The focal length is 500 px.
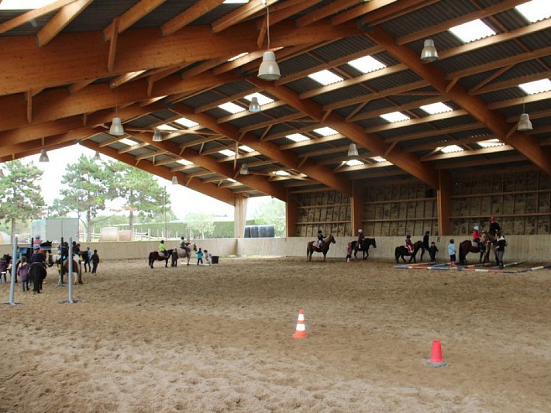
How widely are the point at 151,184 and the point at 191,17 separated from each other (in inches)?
1138

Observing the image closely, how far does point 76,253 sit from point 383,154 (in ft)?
43.7

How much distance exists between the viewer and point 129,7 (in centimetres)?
1009

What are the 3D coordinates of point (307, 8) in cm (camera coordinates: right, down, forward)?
(75, -472, 1199)

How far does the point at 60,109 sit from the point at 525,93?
14.7 metres

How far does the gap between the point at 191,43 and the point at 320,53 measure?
15.2ft

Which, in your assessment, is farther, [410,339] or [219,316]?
[219,316]

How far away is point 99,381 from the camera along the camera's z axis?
17.1ft

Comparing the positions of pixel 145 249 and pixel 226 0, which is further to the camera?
pixel 145 249

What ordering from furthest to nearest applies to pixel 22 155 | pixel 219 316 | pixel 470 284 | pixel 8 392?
pixel 22 155 → pixel 470 284 → pixel 219 316 → pixel 8 392

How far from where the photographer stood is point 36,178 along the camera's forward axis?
107 ft

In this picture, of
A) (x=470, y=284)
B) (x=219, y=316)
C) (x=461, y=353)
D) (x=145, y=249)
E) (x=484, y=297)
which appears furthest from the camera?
(x=145, y=249)

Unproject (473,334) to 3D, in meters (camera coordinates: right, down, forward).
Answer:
(2.84, 1.83, 7.25)

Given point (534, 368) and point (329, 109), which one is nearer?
point (534, 368)

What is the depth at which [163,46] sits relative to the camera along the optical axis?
468 inches

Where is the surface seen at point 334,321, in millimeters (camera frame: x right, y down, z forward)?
(971, 1905, 8329)

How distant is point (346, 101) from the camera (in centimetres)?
1847

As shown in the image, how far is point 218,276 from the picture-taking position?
56.2ft

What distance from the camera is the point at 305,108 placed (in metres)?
19.0

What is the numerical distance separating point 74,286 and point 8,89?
6.46m

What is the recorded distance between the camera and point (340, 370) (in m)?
5.48

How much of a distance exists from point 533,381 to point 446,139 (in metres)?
18.1

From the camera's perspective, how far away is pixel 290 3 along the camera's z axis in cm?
1155
